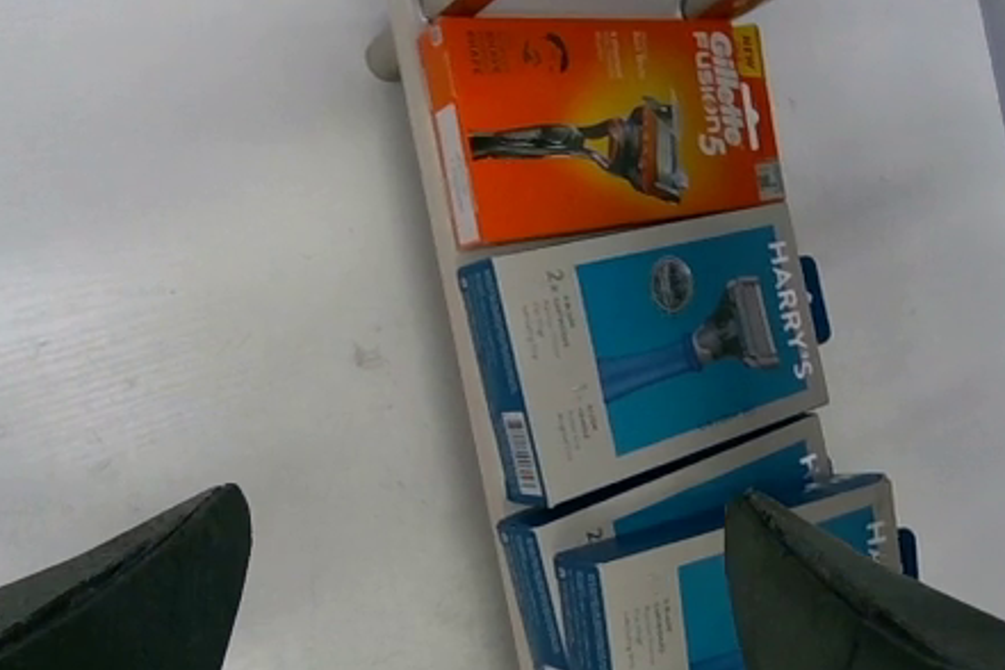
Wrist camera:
| width across the orange box near (577, 124) | 9.7 cm. |
| viewer distance to the light blue-and-white cardboard razor box near (785, 459) | 46.8 cm. |
| direct distance the light blue-and-white cardboard razor box near (785, 459)–the orange box near (577, 124) | 20.1 cm. |
